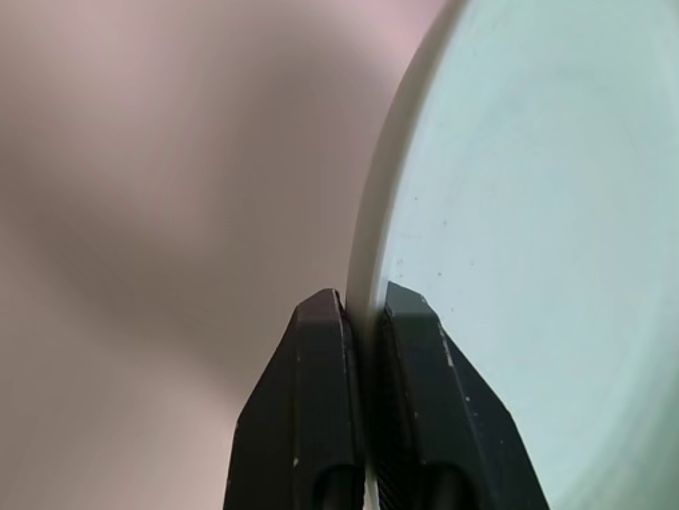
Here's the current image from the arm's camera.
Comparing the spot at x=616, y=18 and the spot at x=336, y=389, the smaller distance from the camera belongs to the spot at x=336, y=389.
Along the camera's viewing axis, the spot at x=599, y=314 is 0.17 m out.
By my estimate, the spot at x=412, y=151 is 0.08 m from the camera.
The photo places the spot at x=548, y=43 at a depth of 0.13 m.
